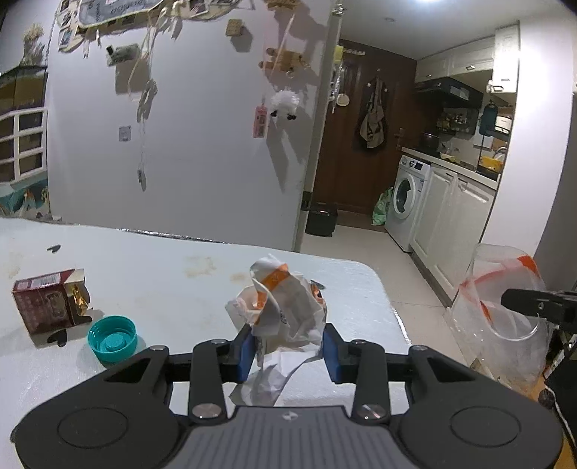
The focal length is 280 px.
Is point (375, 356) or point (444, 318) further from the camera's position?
point (444, 318)

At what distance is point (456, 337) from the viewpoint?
53.62 inches

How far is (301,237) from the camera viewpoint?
3.417 ft

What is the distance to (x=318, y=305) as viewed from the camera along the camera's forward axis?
5.47 inches

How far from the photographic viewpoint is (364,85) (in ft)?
8.540

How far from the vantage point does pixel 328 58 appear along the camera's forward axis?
778 mm

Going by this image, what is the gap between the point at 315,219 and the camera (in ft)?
8.027

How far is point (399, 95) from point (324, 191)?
4.648 feet

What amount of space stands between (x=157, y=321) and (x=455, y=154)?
116.68 inches

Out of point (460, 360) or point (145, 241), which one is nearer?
point (145, 241)

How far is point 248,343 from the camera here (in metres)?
0.114

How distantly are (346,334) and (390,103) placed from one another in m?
3.031

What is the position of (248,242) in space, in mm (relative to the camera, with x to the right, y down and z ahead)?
(-145, 27, 1018)

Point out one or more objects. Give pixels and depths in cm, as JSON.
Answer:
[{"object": "white table", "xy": [147, 261], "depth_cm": 35.5}, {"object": "small red box", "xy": [51, 304], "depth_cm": 20.2}, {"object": "crumpled wrapper", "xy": [278, 310], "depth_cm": 13.1}]

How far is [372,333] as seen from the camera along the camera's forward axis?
0.286 m

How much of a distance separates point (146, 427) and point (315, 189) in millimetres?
3061

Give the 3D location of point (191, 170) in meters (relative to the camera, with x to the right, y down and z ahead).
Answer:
(-0.335, -0.228, 0.914)

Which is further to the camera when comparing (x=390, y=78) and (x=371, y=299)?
(x=390, y=78)
